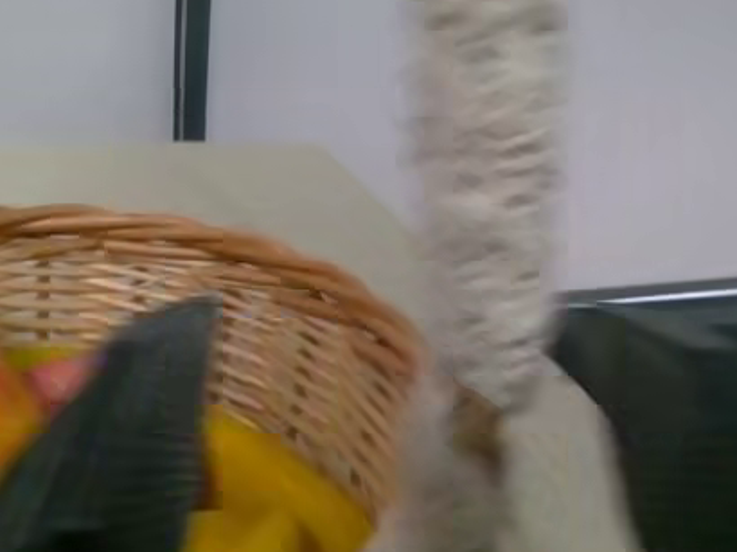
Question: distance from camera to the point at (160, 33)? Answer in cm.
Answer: I'd say 79.2 centimetres.

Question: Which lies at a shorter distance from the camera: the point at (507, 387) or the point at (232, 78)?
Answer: The point at (507, 387) is in front.

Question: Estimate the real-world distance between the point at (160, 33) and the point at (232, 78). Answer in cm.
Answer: ~9.3 centimetres

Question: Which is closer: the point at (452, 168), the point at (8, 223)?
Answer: The closer one is the point at (452, 168).

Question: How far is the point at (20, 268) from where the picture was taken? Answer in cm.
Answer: About 24.6 centimetres from the camera.

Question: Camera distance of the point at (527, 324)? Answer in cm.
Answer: Maybe 8.5 centimetres.

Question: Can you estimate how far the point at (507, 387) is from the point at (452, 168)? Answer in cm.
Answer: It's about 2.8 centimetres.

